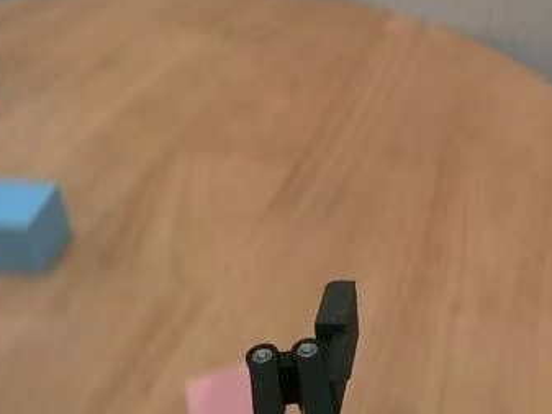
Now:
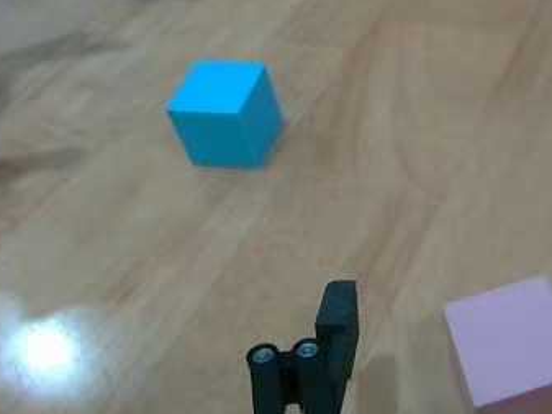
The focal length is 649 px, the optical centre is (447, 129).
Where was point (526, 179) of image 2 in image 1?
[278, 286]
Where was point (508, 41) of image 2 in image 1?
[282, 171]
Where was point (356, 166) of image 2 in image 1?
[133, 274]
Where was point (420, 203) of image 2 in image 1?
[186, 306]
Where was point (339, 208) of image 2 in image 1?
[113, 311]
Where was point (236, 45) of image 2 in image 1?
[33, 162]
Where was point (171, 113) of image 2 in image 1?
out of view
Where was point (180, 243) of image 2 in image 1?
out of view
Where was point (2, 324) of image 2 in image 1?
out of view
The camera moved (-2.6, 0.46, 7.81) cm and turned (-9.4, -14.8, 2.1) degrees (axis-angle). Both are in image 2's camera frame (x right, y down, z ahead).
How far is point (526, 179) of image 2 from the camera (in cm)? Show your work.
Match in image 1: (278, 286)
Lens distortion: small
Without the rotation = (278, 286) rotated by (9.4, 14.8, -2.1) degrees = (455, 176)
Disparity in x = 455 − 526 = -71 px
Pixels from centre = 455 − 447 = 8 px
Depth = (focal length × move right − pixels from centre × move ahead) ÷ disparity = (649 × (-2.6) − 8 × 7.81) ÷ (-71) = (-1687.4 − 62.48) ÷ (-71) = -1749.88 ÷ (-71) = 24.6 cm
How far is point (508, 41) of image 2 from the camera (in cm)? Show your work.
Match in image 1: (282, 171)
Lens distortion: small
Without the rotation = (282, 171) rotated by (9.4, 14.8, -2.1) degrees = (453, 67)
Disparity in x = 453 − 508 = -55 px
Pixels from centre = 453 − 447 = 6 px
Depth = (focal length × move right − pixels from centre × move ahead) ÷ disparity = (649 × (-2.6) − 6 × 7.81) ÷ (-55) = (-1687.4 − 46.86) ÷ (-55) = -1734.26 ÷ (-55) = 31.5 cm
